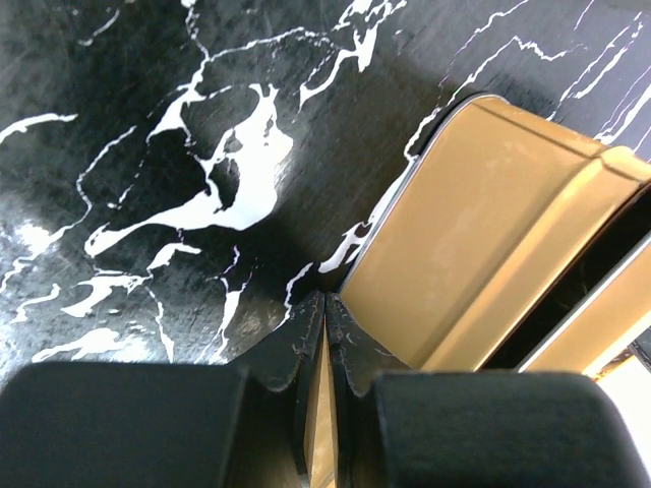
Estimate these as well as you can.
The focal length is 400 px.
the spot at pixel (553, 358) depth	9.8 cm
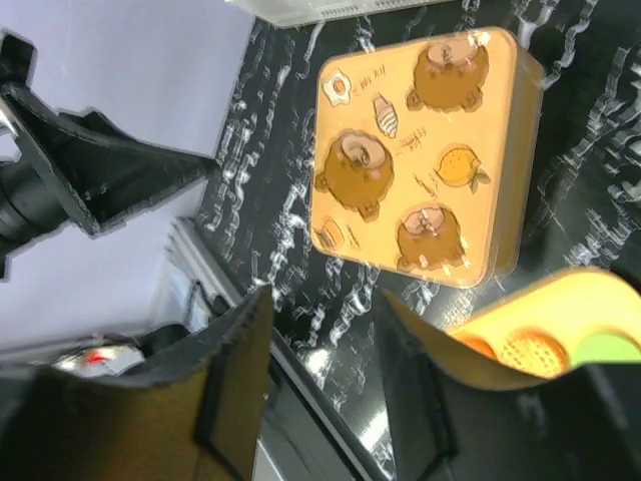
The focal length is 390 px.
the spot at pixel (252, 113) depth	57.5 cm
